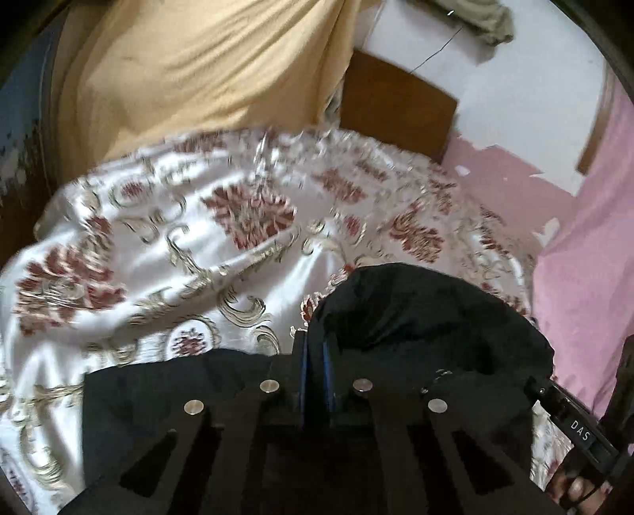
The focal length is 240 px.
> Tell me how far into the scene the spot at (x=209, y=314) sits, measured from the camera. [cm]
Maybe 24.2 cm.
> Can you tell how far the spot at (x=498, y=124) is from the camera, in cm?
It's roughly 82.4 cm from the lens.
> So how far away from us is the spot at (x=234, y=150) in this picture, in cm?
49.7 cm from the camera.
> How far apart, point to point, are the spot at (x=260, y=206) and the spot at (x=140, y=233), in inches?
The distance is about 7.6 in.
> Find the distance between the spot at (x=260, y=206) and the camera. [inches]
Looks like 15.0 in.
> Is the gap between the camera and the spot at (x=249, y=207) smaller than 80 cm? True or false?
true
